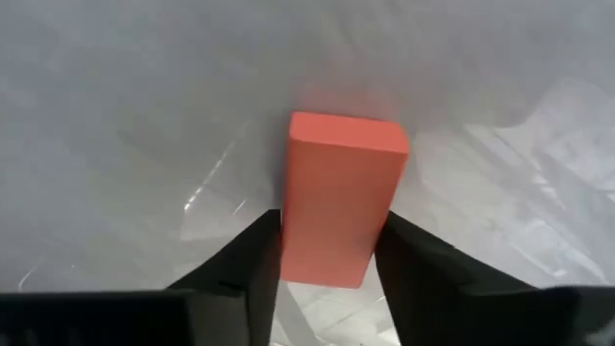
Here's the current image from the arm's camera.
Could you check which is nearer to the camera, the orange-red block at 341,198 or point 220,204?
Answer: The orange-red block at 341,198
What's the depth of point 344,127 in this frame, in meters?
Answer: 0.081 m
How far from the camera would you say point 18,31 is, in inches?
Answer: 3.0 in
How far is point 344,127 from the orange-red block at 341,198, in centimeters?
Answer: 1.9 cm
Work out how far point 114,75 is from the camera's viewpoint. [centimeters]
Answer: 8.2 cm
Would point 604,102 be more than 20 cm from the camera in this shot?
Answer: No
